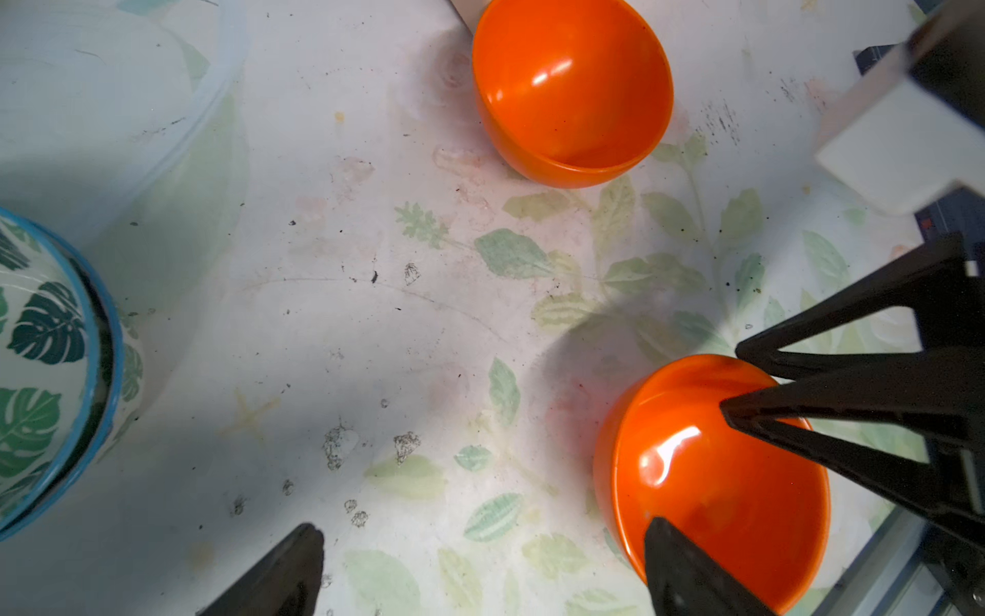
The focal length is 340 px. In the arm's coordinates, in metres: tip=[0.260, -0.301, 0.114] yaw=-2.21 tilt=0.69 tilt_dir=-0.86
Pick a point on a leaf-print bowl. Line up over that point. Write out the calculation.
Leaf-print bowl: at (121, 375)
Spot straight below the gripper: (451, 457)
Error right in the image: about -0.128 m
Error up in the image: about 0.040 m
Image right, in the arm's axes = (cos(yaw), sin(yaw)) = (cos(-2.21), sin(-2.21)) = (-0.597, -0.803)
Image up, in the arm's axes = (-sin(yaw), cos(yaw)) = (0.803, -0.597)
Move = error right * image right + error up * image up = -0.128 * (-0.597, -0.803) + 0.040 * (0.803, -0.597) = (0.109, 0.079) m
Target = tip + move = (0.260, -0.301) + (0.109, 0.079) = (0.369, -0.222) m
Length of the move = sqrt(0.109^2 + 0.079^2) = 0.135 m
Already lined up (within 0.02 m)? 0.135 >= 0.02, so no
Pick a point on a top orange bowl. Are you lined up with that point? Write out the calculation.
Top orange bowl: at (569, 60)
Spot straight below the gripper: (451, 457)
Error right in the image: about 0.067 m
Error up in the image: about 0.222 m
Image right, in the arm's axes = (cos(yaw), sin(yaw)) = (cos(-2.21), sin(-2.21)) = (-0.597, -0.803)
Image up, in the arm's axes = (-sin(yaw), cos(yaw)) = (0.803, -0.597)
Move = error right * image right + error up * image up = 0.067 * (-0.597, -0.803) + 0.222 * (0.803, -0.597) = (0.138, -0.186) m
Target = tip + move = (0.260, -0.301) + (0.138, -0.186) = (0.398, -0.487) m
Length of the move = sqrt(0.138^2 + (-0.186)^2) = 0.232 m
Lined up (within 0.02 m)? 0.232 >= 0.02, so no
